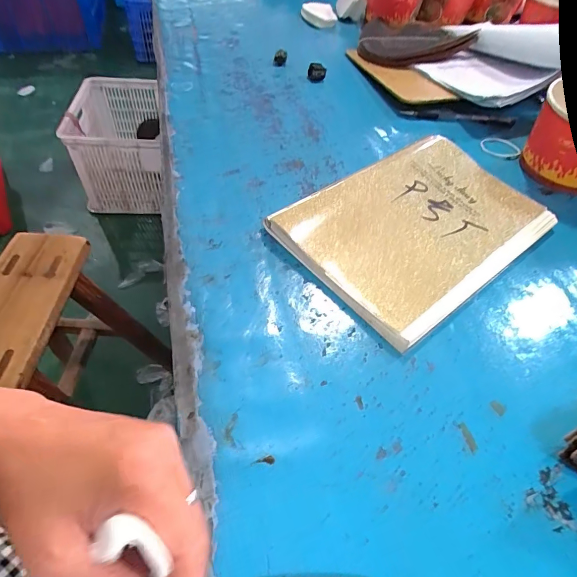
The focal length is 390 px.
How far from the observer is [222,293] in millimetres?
333

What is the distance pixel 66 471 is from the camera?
17.3cm

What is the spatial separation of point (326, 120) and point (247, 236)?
10.73 inches

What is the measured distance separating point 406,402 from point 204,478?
0.146 metres

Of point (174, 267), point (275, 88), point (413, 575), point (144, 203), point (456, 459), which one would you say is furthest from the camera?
point (144, 203)

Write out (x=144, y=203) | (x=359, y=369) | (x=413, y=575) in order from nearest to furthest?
(x=413, y=575), (x=359, y=369), (x=144, y=203)

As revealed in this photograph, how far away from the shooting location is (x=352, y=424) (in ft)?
0.875

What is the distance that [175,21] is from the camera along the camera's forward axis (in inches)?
30.70

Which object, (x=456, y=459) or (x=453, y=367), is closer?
(x=456, y=459)

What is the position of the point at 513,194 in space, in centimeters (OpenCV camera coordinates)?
(24.6, -10.3, 42.7)

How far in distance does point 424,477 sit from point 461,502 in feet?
0.081

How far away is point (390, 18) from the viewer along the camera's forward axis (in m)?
0.787

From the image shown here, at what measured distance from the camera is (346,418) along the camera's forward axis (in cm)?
26.9

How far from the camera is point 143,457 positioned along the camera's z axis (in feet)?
0.581

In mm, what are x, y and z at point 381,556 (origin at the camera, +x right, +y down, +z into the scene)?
(53, 151, 221)

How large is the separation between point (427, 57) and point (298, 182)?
406mm

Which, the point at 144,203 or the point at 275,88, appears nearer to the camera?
the point at 275,88

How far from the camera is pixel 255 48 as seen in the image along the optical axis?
2.179 feet

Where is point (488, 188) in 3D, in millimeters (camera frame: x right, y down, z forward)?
(218, -110, 428)

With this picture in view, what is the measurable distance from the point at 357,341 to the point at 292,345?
0.171ft

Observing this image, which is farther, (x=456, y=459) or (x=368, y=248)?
(x=368, y=248)

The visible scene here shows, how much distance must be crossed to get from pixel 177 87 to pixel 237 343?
17.68 inches

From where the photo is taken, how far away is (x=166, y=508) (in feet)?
0.560
